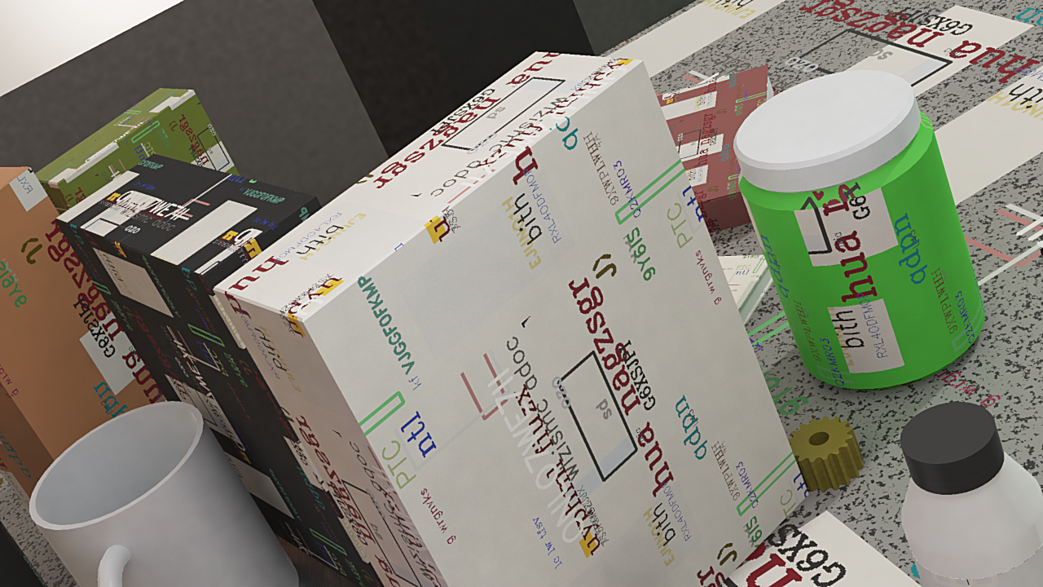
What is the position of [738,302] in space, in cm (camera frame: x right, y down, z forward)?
(10.9, 0.4, 77.6)

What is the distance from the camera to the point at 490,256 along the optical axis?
52.5cm

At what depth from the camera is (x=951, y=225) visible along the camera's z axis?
0.665 metres

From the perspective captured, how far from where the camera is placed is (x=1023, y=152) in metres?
0.811

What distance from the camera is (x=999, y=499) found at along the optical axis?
0.486 meters

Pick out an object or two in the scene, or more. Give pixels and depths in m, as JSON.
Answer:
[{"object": "bottle", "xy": [969, 502], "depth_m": 0.485}, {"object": "gear", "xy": [826, 453], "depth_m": 0.643}]

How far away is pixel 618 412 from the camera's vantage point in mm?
575

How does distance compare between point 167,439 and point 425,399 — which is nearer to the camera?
point 425,399

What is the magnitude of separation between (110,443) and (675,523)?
0.946ft

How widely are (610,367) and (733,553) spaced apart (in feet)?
0.367

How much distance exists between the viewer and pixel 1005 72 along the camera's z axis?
89.1 cm

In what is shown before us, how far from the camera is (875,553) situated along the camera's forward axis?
609mm

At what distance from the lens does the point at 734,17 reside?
1110 mm

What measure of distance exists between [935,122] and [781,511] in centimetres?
32.3

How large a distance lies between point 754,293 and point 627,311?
0.232 meters

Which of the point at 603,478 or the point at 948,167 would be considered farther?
the point at 948,167

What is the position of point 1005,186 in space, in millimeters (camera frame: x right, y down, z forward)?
(248, -55, 791)

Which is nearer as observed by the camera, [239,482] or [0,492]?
[239,482]
